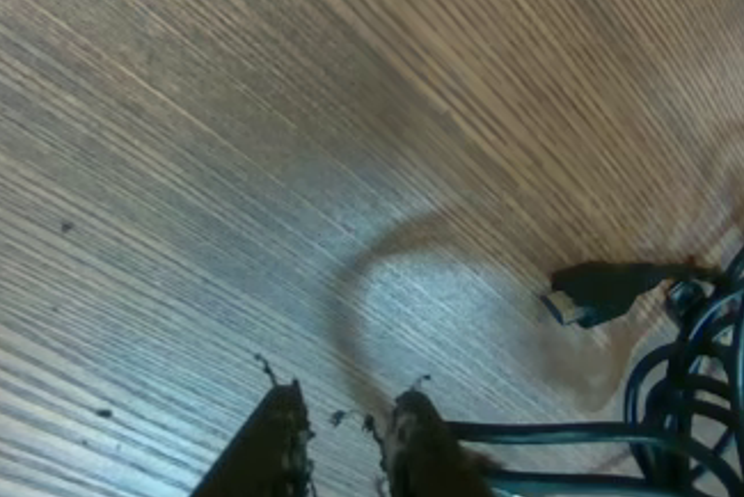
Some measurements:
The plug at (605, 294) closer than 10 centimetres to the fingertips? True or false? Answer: False
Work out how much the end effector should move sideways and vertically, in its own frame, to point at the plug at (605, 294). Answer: 9.6 centimetres to the right; 9.7 centimetres down
